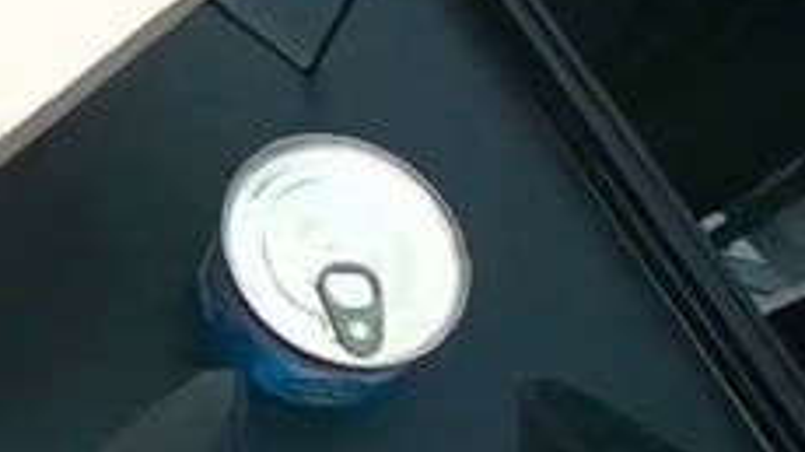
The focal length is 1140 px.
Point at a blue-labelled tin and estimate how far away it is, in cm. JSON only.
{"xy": [341, 275], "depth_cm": 36.5}
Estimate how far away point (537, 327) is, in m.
0.430
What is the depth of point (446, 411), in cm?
39.7
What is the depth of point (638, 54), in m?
1.467
